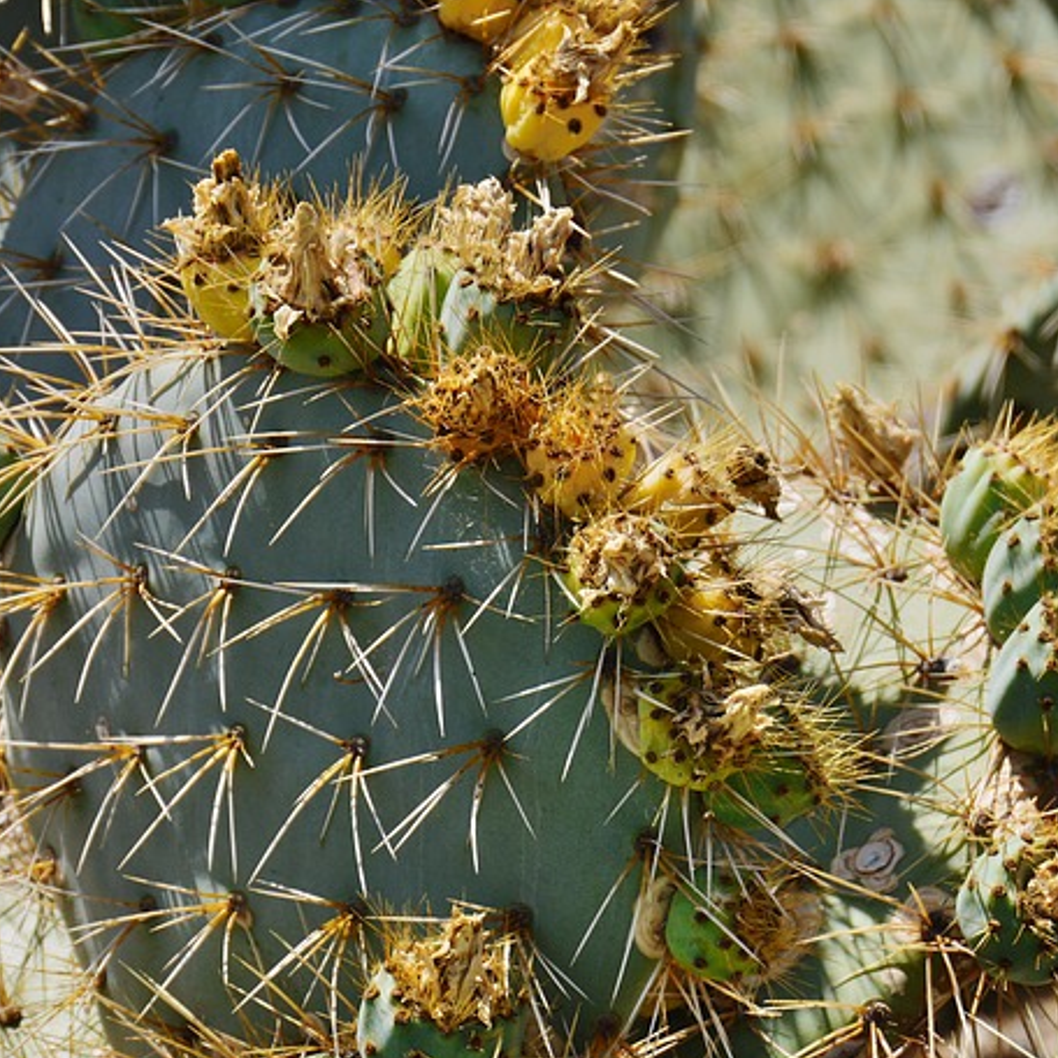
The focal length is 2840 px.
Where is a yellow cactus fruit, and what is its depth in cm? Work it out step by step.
Pixel: (223, 247)
Edges: (216, 332), (233, 151)
Span in pixels = √((233 − 216)² + (332 − 151)²) = 182 px
Real span ≈ 4.8 cm
Depth = focal length × real span / span in pixels = 2840 × 4.8 / 182 = 74.9 cm
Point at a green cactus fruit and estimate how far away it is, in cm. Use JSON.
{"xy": [446, 1019], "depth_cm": 71.5}
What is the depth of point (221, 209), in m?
0.750
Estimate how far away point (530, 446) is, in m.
0.735
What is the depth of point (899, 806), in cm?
79.2
